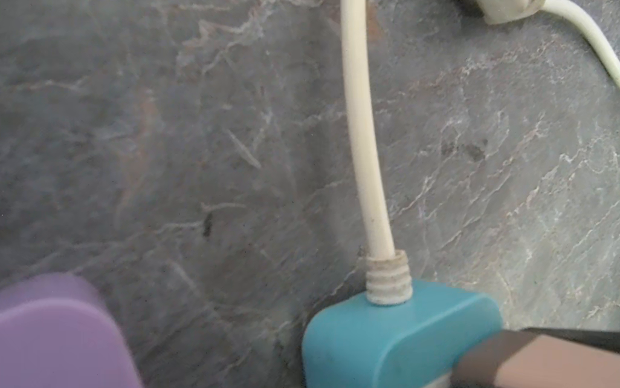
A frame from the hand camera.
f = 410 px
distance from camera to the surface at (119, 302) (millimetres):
94
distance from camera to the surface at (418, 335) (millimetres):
94
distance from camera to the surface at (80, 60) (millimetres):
93
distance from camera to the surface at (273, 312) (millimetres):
111
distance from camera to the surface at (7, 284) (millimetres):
85
